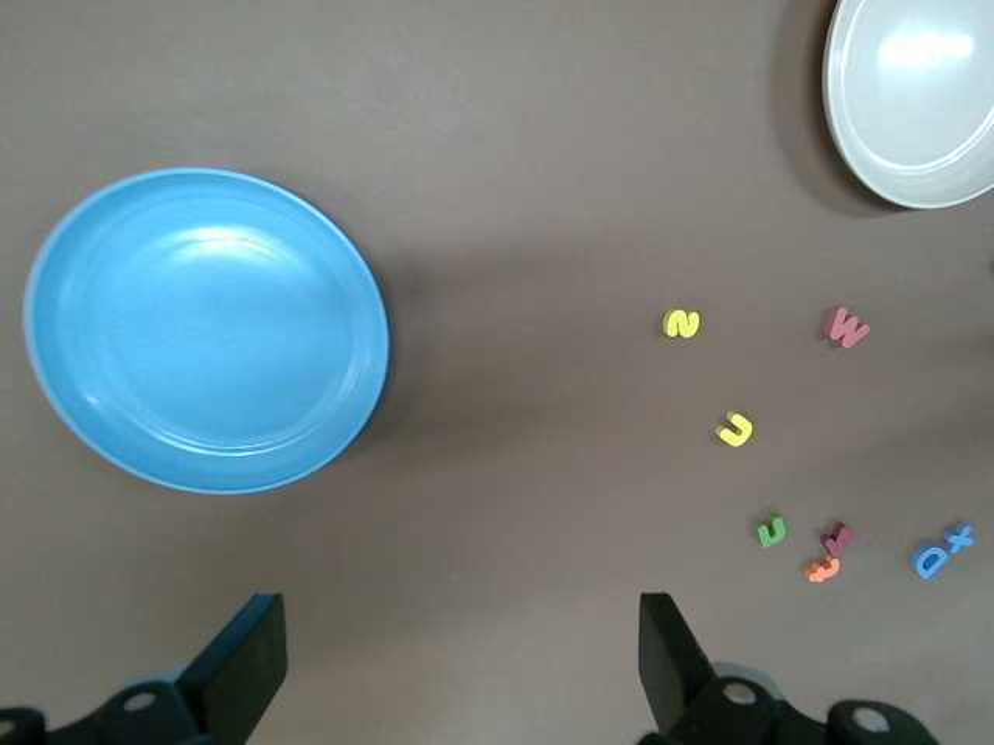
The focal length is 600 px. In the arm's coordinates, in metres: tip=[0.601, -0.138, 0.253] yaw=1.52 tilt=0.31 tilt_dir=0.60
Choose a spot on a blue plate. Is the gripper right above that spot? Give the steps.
Blue plate: at (205, 318)
Where the gripper would land: (411, 350)
Offset right in the picture ≈ -0.123 m
Offset up in the picture ≈ 0.032 m
Picture right, in the arm's axes = (cos(yaw), sin(yaw)) = (cos(1.52), sin(1.52)) = (0.051, 0.999)
Picture up, in the arm's axes = (-sin(yaw), cos(yaw)) = (-0.999, 0.051)
Move = offset right × picture right + offset up × picture up = -0.123 × (0.051, 0.999) + 0.032 × (-0.999, 0.051) = (-0.038, -0.121) m
Target = tip + move = (0.601, -0.138) + (-0.038, -0.121) = (0.563, -0.259) m
Length of the move = √((-0.038)² + (-0.121)²) = 0.127 m
Lined up (within 0.02 m)? 0.127 ≥ 0.02, so no
